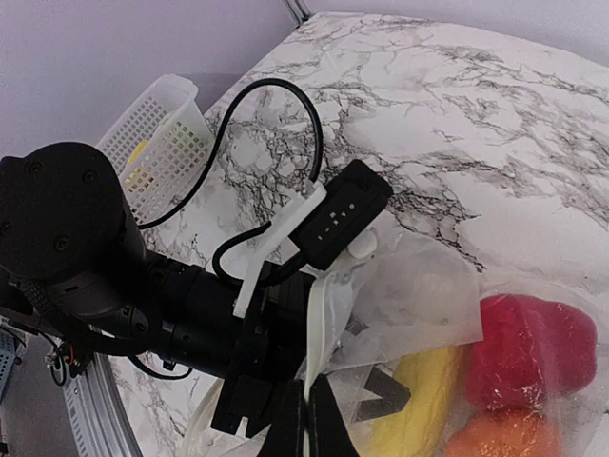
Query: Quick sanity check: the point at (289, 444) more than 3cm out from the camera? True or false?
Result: true
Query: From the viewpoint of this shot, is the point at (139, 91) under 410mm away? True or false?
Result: false
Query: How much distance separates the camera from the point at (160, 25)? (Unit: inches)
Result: about 20.6in
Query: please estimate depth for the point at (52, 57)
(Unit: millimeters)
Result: about 429mm
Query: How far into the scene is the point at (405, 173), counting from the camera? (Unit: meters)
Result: about 0.309m
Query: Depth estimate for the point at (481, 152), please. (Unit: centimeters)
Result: about 27.6cm
